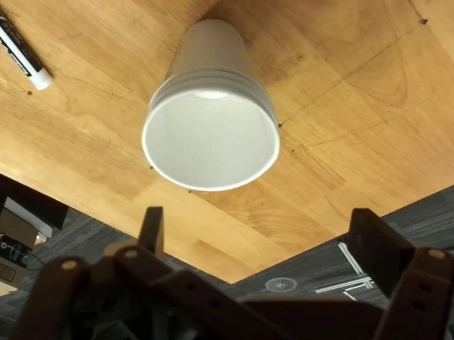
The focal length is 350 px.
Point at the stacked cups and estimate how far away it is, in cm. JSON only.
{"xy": [212, 141], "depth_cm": 25.5}
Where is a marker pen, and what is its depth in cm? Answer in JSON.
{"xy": [11, 45], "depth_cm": 31.0}
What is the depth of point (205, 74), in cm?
21.0
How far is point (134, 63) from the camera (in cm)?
33.6
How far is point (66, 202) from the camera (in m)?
0.497
